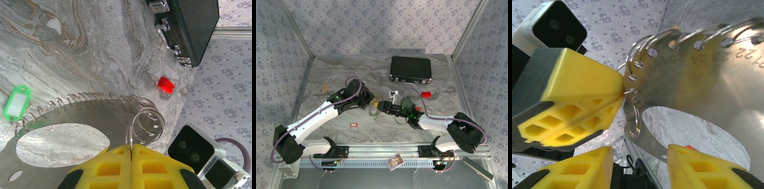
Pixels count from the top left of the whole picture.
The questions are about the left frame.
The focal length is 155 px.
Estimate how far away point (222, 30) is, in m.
0.722
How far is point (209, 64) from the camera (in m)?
0.740
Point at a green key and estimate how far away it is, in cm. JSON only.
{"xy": [17, 102], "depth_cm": 21.1}
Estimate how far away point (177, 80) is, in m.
0.554
